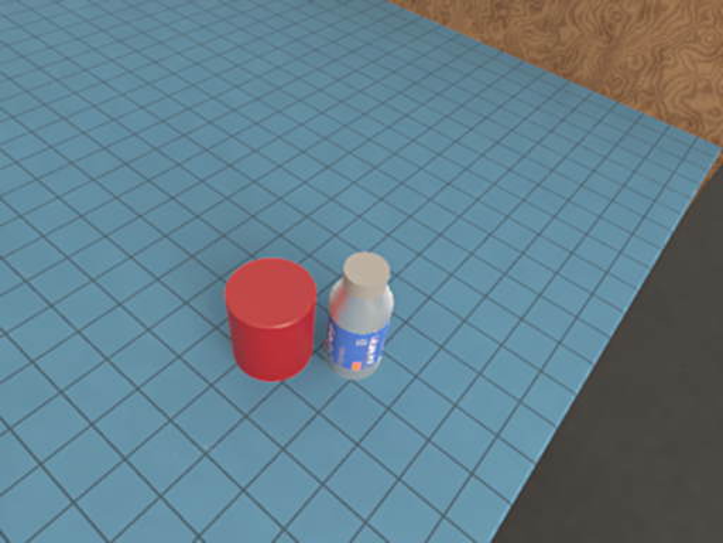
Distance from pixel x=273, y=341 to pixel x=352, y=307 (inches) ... 2.3 inches
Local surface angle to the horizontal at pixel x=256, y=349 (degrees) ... 90 deg
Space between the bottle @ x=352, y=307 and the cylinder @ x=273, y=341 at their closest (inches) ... 0.4 inches
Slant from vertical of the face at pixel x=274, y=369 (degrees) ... 0 deg
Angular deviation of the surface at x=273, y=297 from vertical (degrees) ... 90 deg
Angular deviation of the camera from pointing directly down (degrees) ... 42 deg
